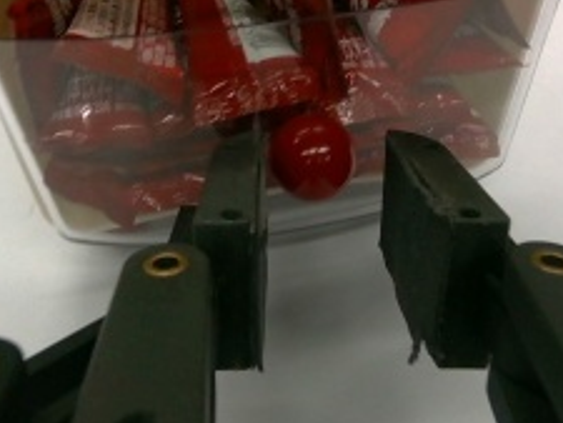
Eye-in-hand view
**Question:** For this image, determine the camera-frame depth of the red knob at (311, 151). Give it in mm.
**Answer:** 90 mm.

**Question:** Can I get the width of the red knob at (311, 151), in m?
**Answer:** 0.015 m.

